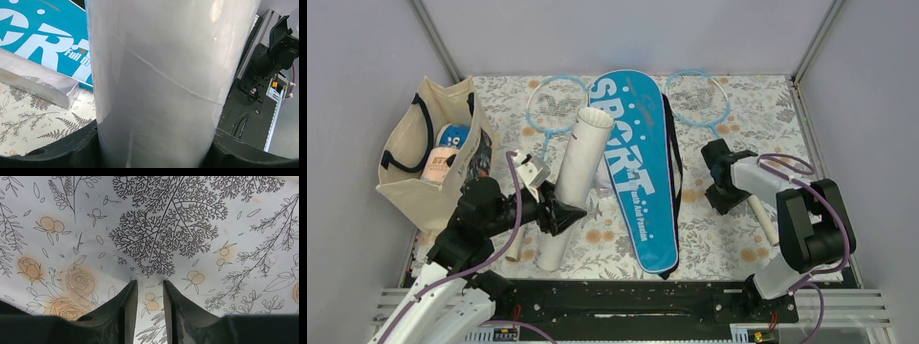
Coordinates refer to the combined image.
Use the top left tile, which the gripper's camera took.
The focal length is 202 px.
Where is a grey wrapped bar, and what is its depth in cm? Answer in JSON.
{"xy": [32, 79], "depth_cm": 33.0}
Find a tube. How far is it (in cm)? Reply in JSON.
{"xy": [158, 68], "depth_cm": 5.8}
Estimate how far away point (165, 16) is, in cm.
5.1
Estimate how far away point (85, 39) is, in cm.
43.5
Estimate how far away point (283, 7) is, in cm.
69.1
